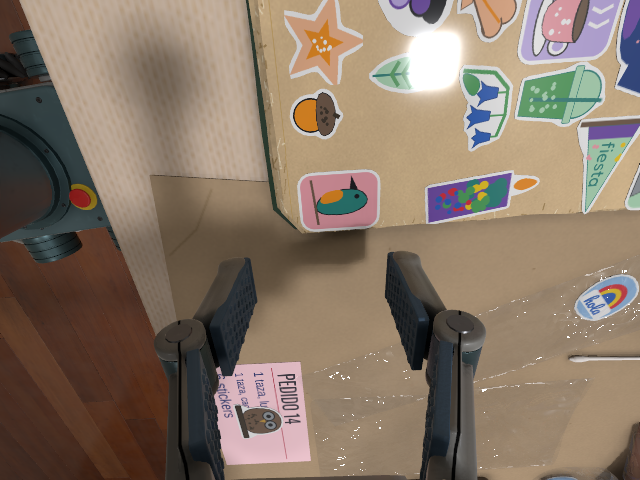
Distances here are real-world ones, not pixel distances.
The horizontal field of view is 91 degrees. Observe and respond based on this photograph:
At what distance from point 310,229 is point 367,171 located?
0.043 meters

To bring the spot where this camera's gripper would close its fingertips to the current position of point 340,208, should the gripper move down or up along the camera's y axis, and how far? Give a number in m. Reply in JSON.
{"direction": "up", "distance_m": 0.039}

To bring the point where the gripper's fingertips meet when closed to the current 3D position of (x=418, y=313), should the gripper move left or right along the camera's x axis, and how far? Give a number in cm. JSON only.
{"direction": "right", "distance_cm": 3.2}

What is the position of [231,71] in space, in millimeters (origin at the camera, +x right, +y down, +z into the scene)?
(-40, -76, 141)

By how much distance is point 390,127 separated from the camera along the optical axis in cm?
14.6

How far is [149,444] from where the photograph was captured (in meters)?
1.543

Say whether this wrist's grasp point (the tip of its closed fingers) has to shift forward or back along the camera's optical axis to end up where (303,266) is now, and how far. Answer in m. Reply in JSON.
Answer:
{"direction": "forward", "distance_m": 0.054}

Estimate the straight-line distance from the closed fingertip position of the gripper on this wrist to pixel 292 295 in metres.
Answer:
0.067

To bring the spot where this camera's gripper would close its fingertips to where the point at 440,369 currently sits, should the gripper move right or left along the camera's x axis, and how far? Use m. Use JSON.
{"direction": "right", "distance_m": 0.032}

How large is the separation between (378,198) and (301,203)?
4.0cm

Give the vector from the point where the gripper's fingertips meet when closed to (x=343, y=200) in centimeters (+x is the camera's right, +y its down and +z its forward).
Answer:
(1.2, -4.3, 2.7)

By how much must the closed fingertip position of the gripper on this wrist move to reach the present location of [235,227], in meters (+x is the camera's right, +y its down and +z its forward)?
(-0.047, -0.029, 0.041)

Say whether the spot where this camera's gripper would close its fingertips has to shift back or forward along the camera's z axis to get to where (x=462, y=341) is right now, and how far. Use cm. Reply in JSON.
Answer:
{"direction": "back", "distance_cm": 4.5}

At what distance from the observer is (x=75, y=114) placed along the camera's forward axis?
5.84 inches

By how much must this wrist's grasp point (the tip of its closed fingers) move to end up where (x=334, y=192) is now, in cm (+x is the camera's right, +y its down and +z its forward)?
(0.7, -4.6, 2.5)

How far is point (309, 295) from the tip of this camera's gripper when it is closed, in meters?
0.066

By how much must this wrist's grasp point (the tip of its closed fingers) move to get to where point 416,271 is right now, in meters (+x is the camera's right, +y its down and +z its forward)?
(0.038, -0.010, -0.012)

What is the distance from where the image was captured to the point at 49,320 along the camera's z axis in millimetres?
1173

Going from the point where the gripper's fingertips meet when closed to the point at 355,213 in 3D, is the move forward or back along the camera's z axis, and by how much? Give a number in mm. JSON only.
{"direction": "forward", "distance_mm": 31}

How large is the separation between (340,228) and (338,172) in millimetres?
31
